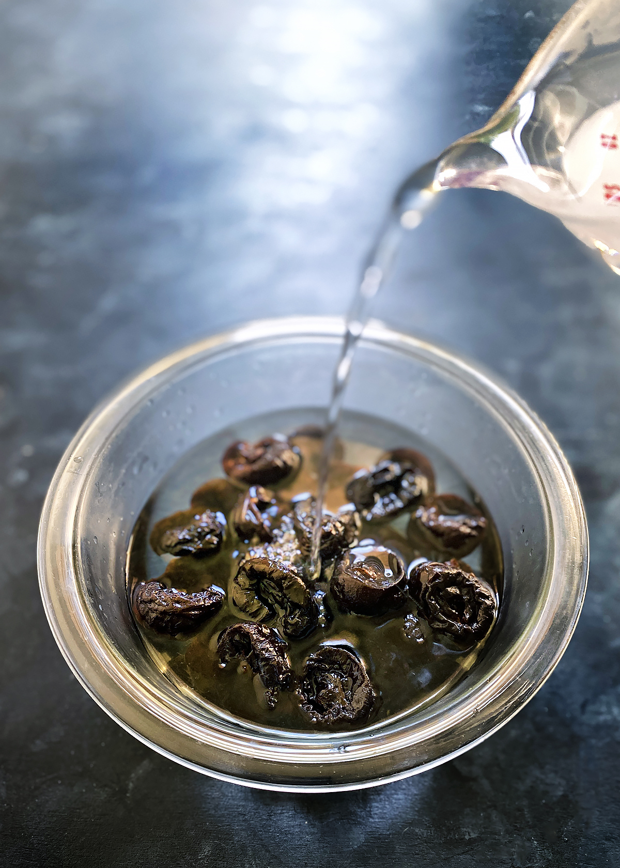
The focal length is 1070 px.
**What's the depth to the prune at pixel (173, 607) (centimetres)?**
35

**What's the depth to the bowl rim (centimetres)?**
32

**7.1 centimetres of clearance, enough for the bowl rim? True or false?**
false

**how long is the thing, the prune at pixel (173, 607)
Answer in centimetres.**
3

